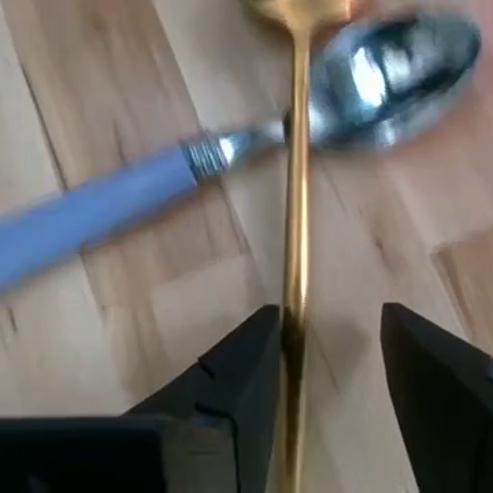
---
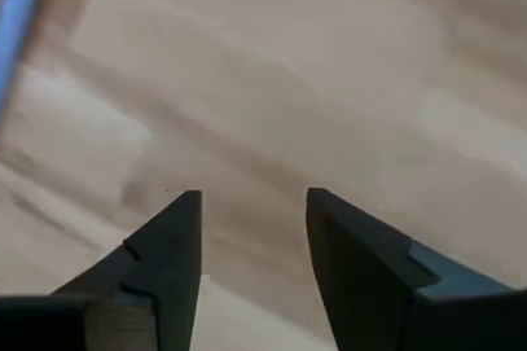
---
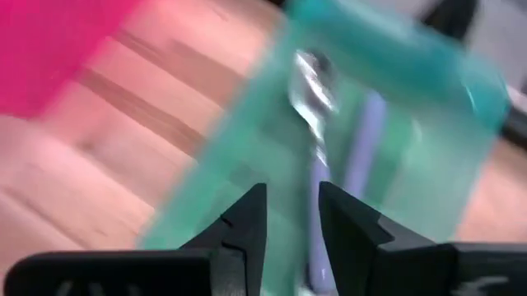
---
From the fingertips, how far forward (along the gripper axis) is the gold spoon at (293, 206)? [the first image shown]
1.8 centimeters.
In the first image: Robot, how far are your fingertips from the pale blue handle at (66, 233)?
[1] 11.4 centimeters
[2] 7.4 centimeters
2
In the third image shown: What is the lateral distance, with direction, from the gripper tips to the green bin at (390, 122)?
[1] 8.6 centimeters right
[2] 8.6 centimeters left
1
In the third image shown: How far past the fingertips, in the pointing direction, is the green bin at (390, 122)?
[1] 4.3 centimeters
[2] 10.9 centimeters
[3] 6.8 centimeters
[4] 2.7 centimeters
2
